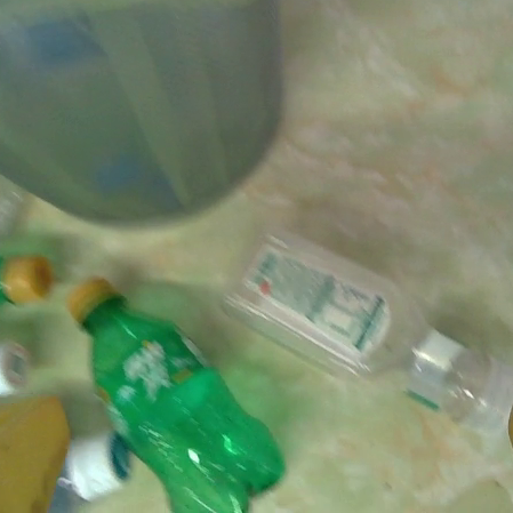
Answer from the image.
Placing cropped thumbnails of the green bottle near (215, 456) and the white-labelled bottle near (96, 470) side by side in their original left-to-right order, which would be at the right end, the white-labelled bottle near (96, 470) or the green bottle near (215, 456)?
=> The green bottle.
If the white-labelled bottle near (96, 470) is dragged toward the green bottle near (215, 456), which side of the white-labelled bottle near (96, 470) leads, right or left?
=> Right.
